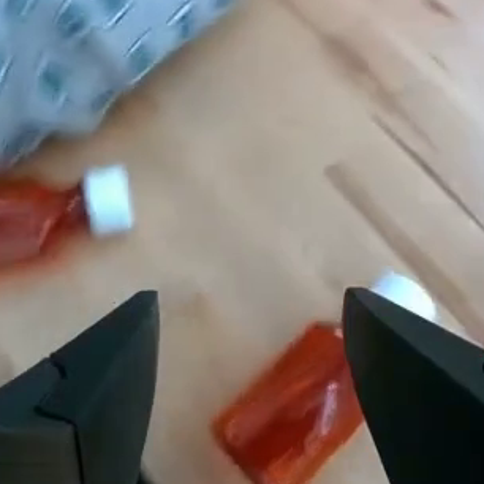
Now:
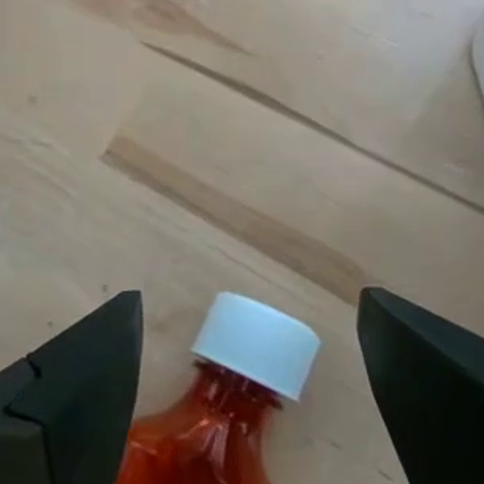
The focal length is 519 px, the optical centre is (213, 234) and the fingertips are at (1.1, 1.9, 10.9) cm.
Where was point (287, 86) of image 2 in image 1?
[449, 172]
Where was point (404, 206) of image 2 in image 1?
out of view
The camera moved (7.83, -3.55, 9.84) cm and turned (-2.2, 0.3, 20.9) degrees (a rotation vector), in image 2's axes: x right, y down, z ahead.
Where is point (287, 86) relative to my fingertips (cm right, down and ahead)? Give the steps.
Same point in image 1: (449, 172)
Lens distortion: small
With the camera's turn undone = (449, 172) rotated by (2.2, -0.3, -20.9) degrees = (406, 72)
Disparity in x = 406 - 287 = 119 px
Pixels from centre = 406 - 213 = 193 px
Depth = (focal length * move right - pixels from centre * move ahead) / disparity = (519 * 7.83 - 193 * 9.84) / 119 = (4063.77 - 1899.12) / 119 = 2164.65 / 119 = 18.2 cm
Right of the camera = (x - centre x) * depth / focal length = (287 - 213) * 18.2 / 519 = 2.6 cm
Down from the camera = (y - centre y) * depth / focal length = (86 - 234) * 18.2 / 519 = -5.2 cm
Offset = (right, down, depth) - fingertips = (2.6, -5.2, 18.2) - (1.1, 1.9, 10.9) = (1.5, -7.1, 7.3) cm
Between the fingers? no
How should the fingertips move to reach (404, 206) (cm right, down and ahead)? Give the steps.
Same point in image 1: out of view, so can't triangulate
Depth: about 16.2 cm
Right of the camera = (x - centre x) * depth / focal length = (404 - 213) * 16.2 / 519 = 6.0 cm
Down from the camera = (y - centre y) * depth / focal length = (206 - 234) * 16.2 / 519 = -0.9 cm
Offset = (right, down, depth) - fingertips = (6.0, -0.9, 16.2) - (1.1, 1.9, 10.9) = (4.9, -2.8, 5.3) cm
Between the fingers? no
